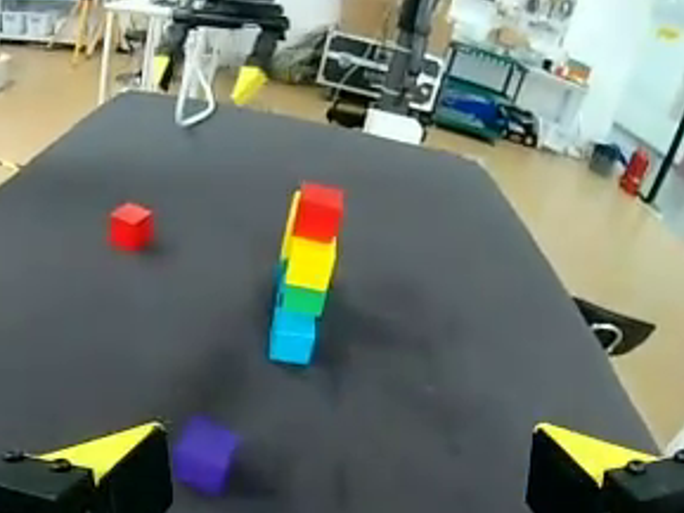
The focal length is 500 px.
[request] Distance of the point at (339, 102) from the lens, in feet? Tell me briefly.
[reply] Looking through the camera, the point at (339, 102) is about 12.5 ft away.
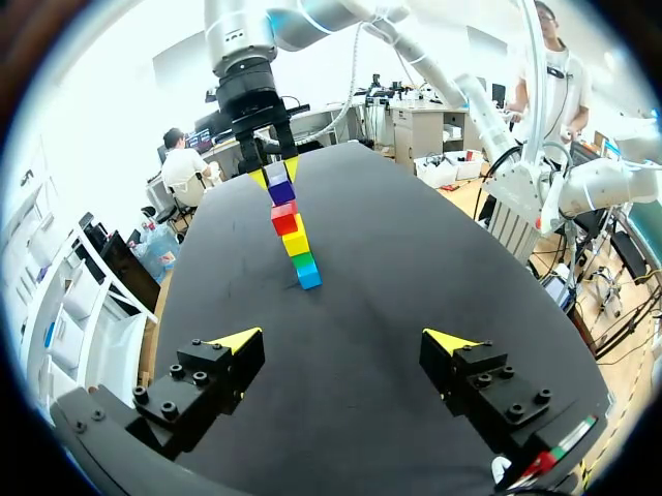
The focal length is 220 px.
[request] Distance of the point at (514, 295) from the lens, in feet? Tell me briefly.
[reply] Looking through the camera, the point at (514, 295) is about 0.9 ft away.
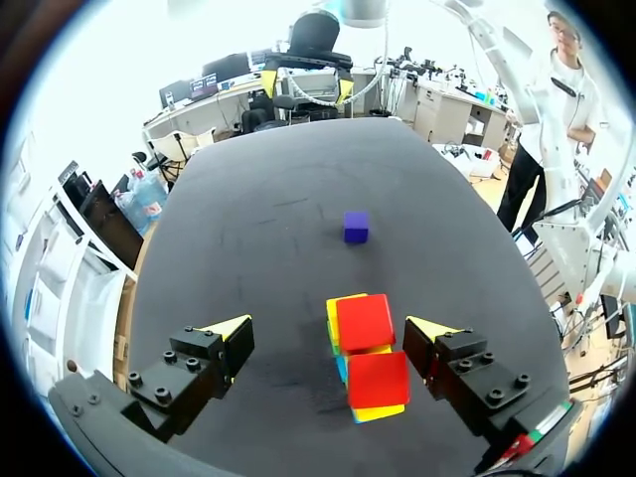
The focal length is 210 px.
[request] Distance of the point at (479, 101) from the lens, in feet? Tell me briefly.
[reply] Looking through the camera, the point at (479, 101) is about 4.4 ft away.
